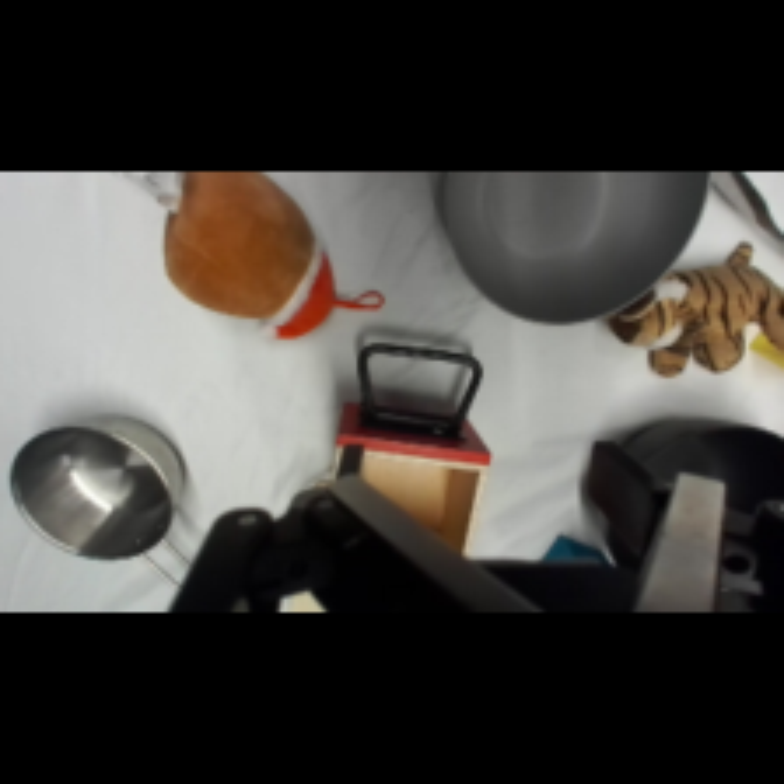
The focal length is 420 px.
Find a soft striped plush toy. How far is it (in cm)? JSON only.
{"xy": [705, 313], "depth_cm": 32.2}
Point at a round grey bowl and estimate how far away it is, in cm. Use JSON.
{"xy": [544, 246], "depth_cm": 35.2}
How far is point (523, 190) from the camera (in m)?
0.337
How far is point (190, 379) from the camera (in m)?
0.385
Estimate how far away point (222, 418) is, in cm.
39.9
